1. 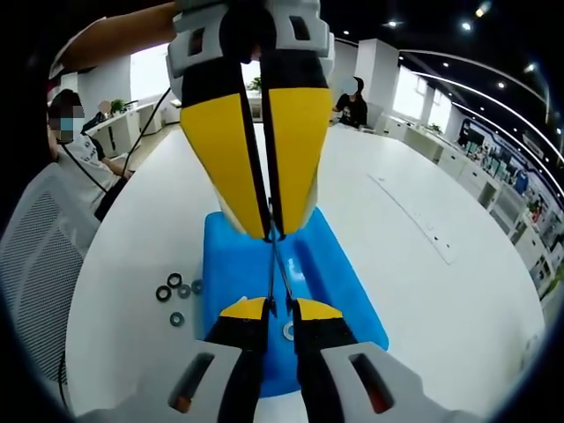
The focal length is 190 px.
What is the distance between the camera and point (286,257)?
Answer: 21cm
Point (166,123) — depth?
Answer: 358cm
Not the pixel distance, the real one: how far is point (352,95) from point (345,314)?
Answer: 228cm
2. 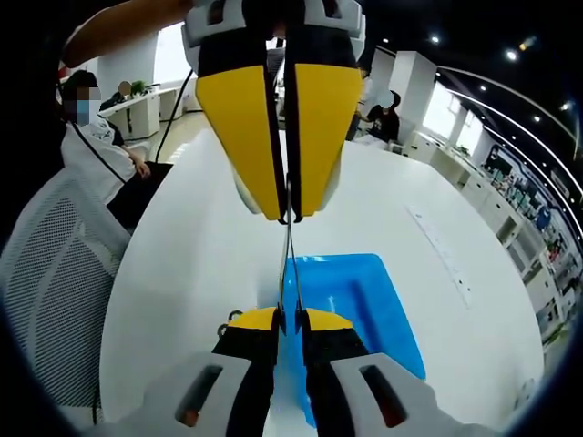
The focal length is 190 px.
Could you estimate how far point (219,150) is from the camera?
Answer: 48cm
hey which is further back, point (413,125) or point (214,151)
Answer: point (413,125)
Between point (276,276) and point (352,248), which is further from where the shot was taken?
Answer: point (352,248)
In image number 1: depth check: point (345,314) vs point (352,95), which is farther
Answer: point (352,95)
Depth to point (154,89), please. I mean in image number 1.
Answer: 282cm
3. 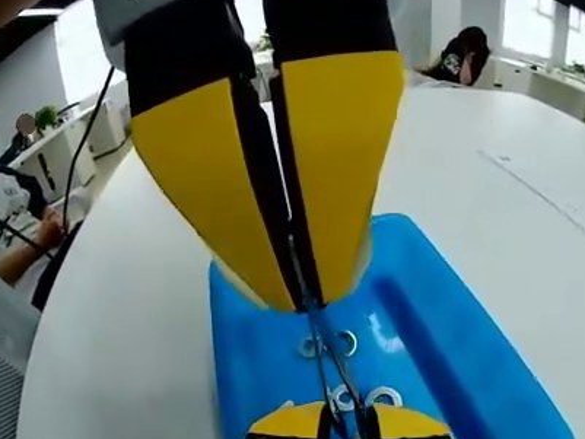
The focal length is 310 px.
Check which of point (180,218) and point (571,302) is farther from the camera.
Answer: point (180,218)
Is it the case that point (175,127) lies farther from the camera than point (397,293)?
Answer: no
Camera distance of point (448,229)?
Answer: 24cm
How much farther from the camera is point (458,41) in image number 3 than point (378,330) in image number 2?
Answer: 150cm
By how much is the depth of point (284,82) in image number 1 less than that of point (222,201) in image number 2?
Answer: 27cm
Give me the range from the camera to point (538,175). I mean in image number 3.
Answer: 31cm
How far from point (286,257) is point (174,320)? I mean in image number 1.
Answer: 14cm
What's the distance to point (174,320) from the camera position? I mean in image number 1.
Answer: 14cm
